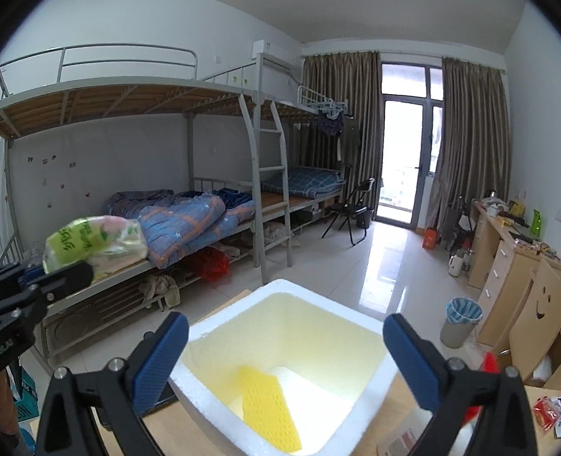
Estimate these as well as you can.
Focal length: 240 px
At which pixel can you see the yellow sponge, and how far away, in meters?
x=270, y=407, 0.21 meters
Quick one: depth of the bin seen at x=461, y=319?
1.01 meters.
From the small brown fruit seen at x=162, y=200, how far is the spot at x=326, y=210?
I don't see any small brown fruit in this image.
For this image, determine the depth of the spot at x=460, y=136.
2.28 meters.
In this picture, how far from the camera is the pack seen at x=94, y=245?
0.12 meters.
